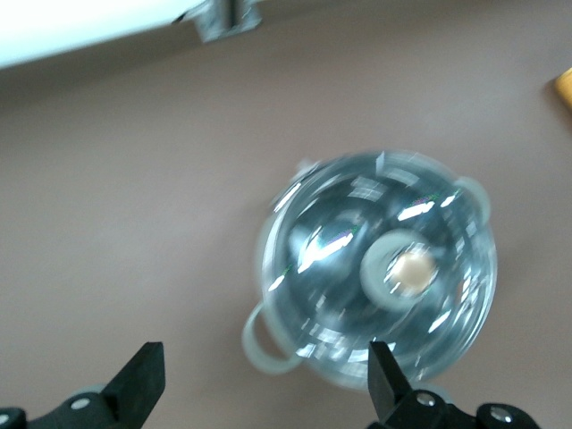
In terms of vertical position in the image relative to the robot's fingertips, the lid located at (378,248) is further up.
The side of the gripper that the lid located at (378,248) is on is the right.
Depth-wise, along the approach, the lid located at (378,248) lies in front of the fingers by 0.171 meters.
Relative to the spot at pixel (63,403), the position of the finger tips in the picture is higher.
